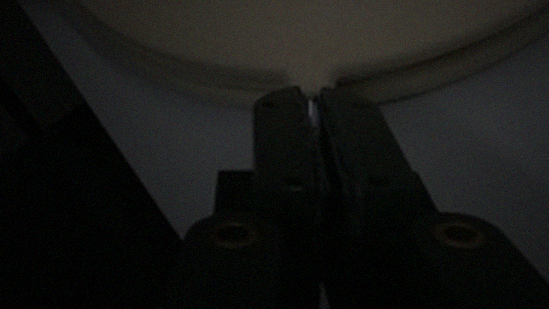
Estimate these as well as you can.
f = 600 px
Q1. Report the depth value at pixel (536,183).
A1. 10.8 cm

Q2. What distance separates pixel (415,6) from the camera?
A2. 10.0 cm

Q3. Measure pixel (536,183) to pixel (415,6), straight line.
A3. 3.8 cm

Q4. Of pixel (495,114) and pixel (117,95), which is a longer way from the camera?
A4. Pixel (117,95)

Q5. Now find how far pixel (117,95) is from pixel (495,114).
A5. 8.1 cm

